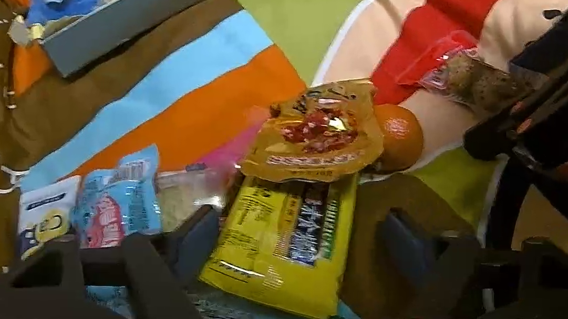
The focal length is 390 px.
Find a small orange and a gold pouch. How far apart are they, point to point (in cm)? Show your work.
Small orange: pixel (400, 136), depth ≈ 18.2 cm
Gold pouch: pixel (316, 133), depth ≈ 18.3 cm
Offset in the image plane ≈ 4.0 cm
Depth offset = 18.3 − 18.2 = 0.1 cm
Total distance = √(offset in the image plane² + depth offset²) = √(4.0² + 0.1²) = 4.0 cm
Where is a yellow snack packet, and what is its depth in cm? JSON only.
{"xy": [281, 244], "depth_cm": 14.3}
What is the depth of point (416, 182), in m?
0.17
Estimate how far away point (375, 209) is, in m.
0.17
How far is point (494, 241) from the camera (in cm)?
14.4
